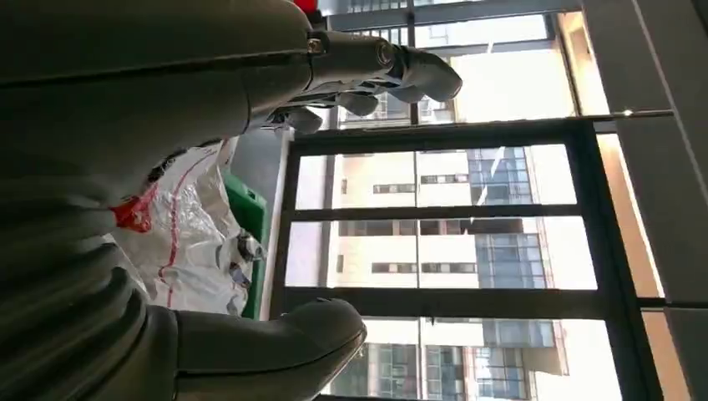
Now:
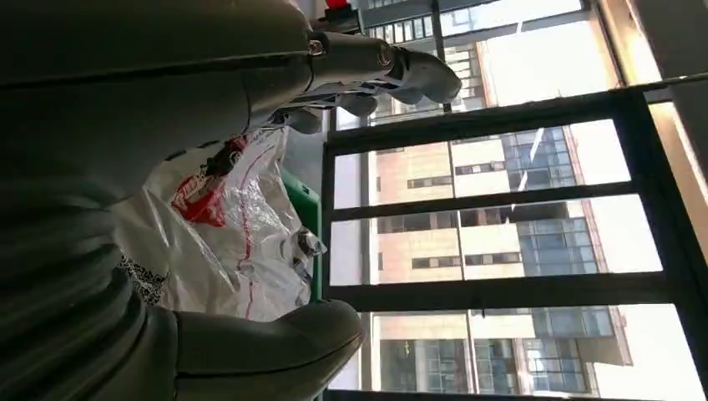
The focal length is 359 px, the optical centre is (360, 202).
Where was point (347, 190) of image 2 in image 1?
[311, 191]
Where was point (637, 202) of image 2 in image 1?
[581, 225]
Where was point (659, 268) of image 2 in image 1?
[595, 286]
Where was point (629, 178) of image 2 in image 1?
[575, 201]
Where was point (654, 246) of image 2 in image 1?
[592, 266]
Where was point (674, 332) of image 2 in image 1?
[603, 347]
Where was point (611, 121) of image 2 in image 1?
[564, 146]
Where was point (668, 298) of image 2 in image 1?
[600, 316]
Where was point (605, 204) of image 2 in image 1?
[555, 223]
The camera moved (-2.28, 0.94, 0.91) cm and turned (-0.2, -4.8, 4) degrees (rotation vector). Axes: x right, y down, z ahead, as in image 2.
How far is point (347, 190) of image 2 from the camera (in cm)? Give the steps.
Same point in image 1: (311, 191)
Lens distortion: small
Without the rotation = (311, 191) rotated by (0.2, 4.8, -4) degrees = (341, 192)
Shift in x = 341 - 347 = -6 px, too small to triangulate
Depth by eye ≈ 148.7 cm
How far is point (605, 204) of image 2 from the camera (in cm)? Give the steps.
Same point in image 1: (555, 223)
Lens distortion: small
Without the rotation = (555, 223) rotated by (0.2, 4.8, -4) degrees = (597, 207)
Shift in x = 597 - 605 = -8 px, too small to triangulate
Depth by eye ≈ 115.8 cm
